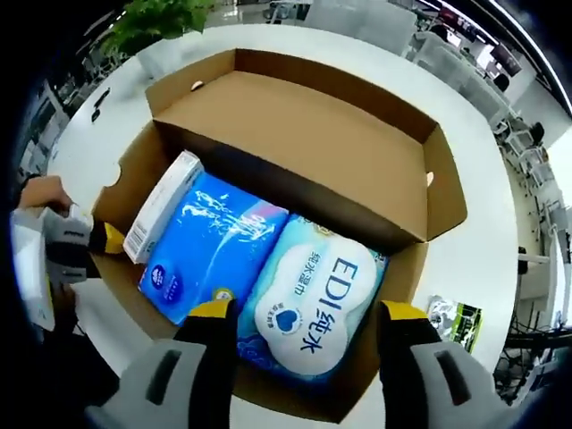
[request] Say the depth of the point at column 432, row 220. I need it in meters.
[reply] 0.123m
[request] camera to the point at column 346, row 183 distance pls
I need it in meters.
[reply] 0.130m
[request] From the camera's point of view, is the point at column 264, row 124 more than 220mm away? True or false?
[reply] false
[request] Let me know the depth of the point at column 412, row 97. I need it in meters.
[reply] 0.329m
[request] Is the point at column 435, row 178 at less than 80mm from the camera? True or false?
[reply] false
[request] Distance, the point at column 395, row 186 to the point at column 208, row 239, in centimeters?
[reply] 15.7cm
